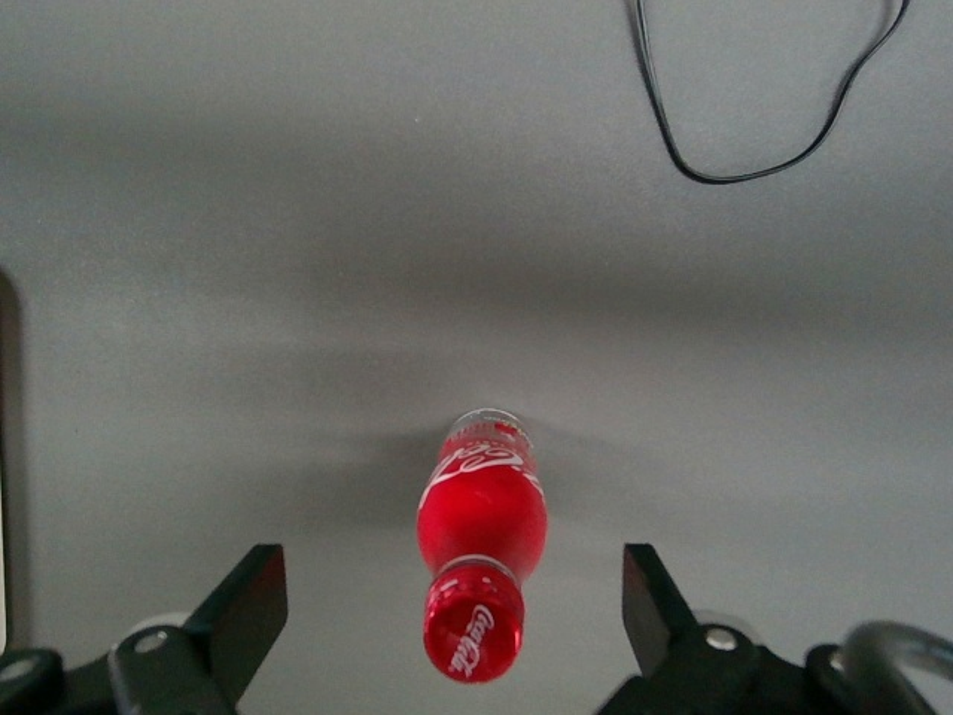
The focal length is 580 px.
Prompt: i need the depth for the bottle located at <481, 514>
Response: 19.1 cm

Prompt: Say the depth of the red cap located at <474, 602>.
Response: 14.6 cm

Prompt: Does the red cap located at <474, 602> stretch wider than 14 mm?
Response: yes

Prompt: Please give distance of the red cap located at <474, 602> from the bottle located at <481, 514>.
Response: 4.7 cm

